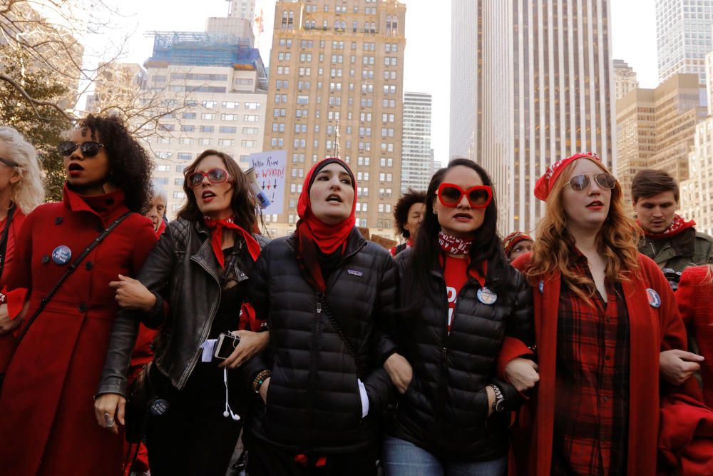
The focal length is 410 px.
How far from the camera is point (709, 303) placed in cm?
237

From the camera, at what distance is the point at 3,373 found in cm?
246

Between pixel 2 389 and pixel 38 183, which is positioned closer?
pixel 2 389

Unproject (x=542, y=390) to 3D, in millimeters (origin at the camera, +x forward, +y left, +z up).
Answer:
(2189, -1004, -821)

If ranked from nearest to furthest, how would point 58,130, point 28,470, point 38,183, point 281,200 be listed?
point 28,470, point 38,183, point 281,200, point 58,130

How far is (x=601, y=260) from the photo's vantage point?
2514 mm

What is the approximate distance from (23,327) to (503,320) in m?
2.74

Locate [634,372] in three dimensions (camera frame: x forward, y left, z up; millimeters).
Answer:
(2170, -1485, -719)

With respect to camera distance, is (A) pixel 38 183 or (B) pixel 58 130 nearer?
(A) pixel 38 183

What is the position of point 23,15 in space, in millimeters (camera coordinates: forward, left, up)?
(8055, 6600, 4405)

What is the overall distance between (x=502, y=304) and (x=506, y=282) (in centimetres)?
13

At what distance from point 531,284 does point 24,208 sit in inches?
146

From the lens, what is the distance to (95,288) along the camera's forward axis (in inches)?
93.7

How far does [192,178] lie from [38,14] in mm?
8691

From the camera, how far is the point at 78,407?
2270mm

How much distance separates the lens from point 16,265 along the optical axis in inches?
99.9

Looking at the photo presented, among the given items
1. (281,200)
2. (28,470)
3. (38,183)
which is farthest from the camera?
(281,200)

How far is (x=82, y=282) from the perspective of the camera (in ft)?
7.74

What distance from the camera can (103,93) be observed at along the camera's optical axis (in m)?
9.38

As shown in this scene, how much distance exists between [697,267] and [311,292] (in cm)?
232

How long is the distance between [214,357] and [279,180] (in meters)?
5.93

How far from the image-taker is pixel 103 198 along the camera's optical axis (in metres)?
2.56

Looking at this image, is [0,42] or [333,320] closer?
[333,320]
